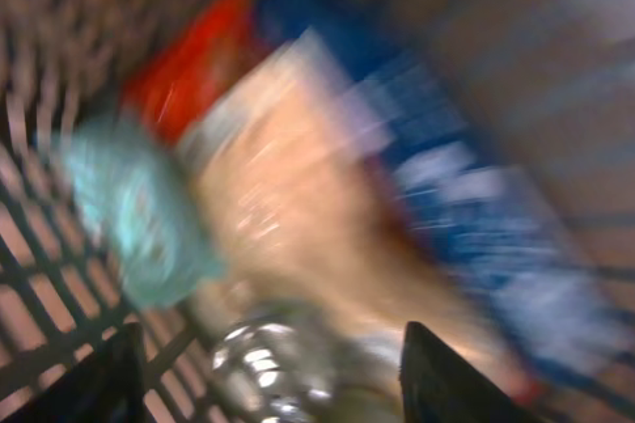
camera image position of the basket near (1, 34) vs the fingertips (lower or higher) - higher
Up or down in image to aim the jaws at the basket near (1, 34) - up
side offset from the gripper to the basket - 12.9 centimeters to the left
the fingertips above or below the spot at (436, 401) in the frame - above
